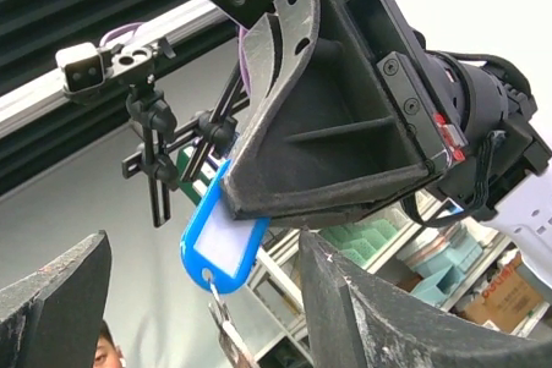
The distance from the gripper fingertips to the blue tag at pixel <218, 246> is what in mm? No need to be exact.
17 mm.
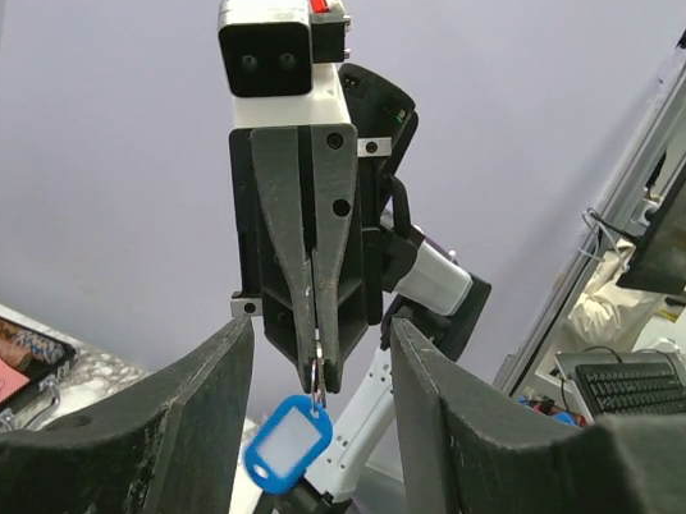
The distance from the gripper fingertips to the blue tag at pixel <297, 434> is what?
(A) 68 mm
(B) 47 mm
(B)
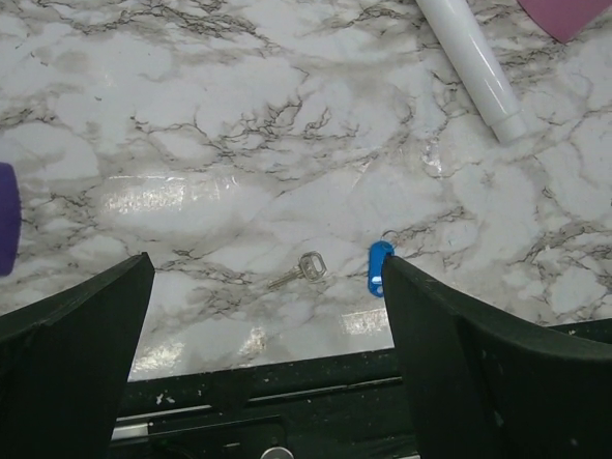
The distance from the gripper fingertips to the small pale metal key at pixel <312, 267> is what?
(A) 37 mm
(B) 66 mm
(C) 117 mm
(D) 208 mm
(D)
